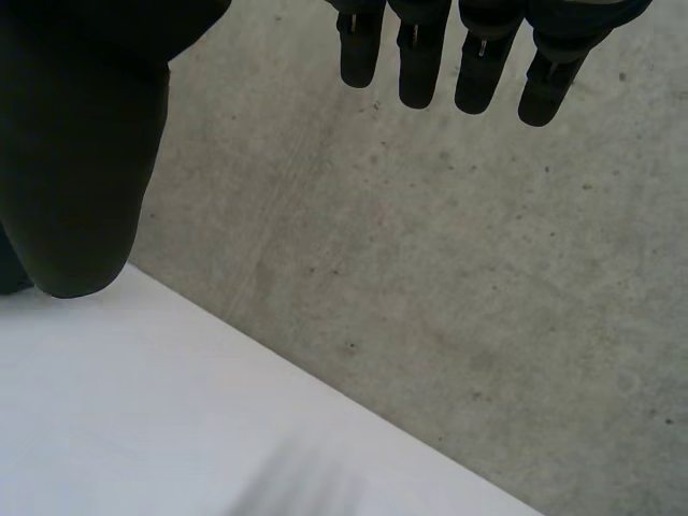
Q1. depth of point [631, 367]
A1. 58.1 centimetres

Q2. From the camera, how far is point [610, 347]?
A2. 58.7 centimetres

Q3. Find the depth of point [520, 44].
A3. 59.7 centimetres

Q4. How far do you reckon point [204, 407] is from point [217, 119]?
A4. 47.1 centimetres

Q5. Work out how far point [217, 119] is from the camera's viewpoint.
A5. 71.6 centimetres

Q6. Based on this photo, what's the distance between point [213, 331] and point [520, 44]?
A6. 62.6 centimetres

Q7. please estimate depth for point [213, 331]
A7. 67.1 centimetres

